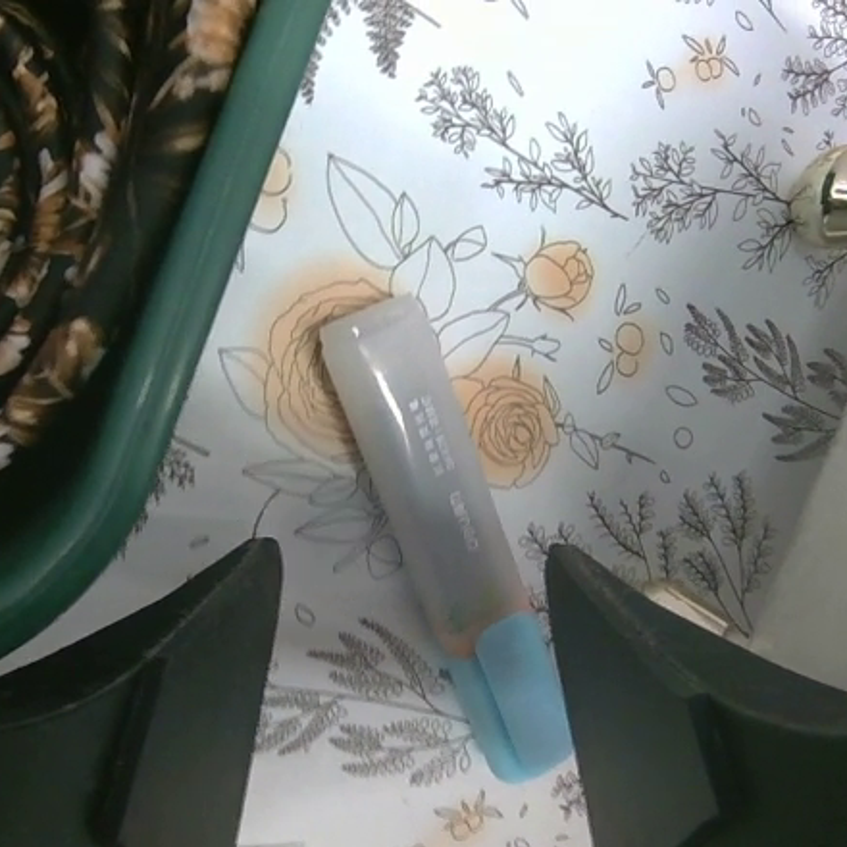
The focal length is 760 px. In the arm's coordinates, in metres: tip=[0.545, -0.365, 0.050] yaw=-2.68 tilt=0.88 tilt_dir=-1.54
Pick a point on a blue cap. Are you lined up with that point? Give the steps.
Blue cap: pixel (524, 705)
Where the gripper would land if lowered straight down: (366, 540)
Offset right in the image ≈ 0.031 m
Offset up in the image ≈ -0.038 m
Image right, in the arm's axes = (cos(yaw), sin(yaw)) = (cos(-2.68), sin(-2.68)) = (-0.895, -0.445)
Image up, in the arm's axes = (-sin(yaw), cos(yaw)) = (0.445, -0.895)
Move = offset right · image right + offset up · image up = 0.031 · (-0.895, -0.445) + (-0.038) · (0.445, -0.895) = (-0.045, 0.020) m
New position = tip + move = (0.545, -0.365) + (-0.045, 0.020) = (0.500, -0.345) m
Distance to move = √((-0.045)² + 0.020²) = 0.049 m
Lined up (within 0.02 m)? 0.049 ≥ 0.02, so no
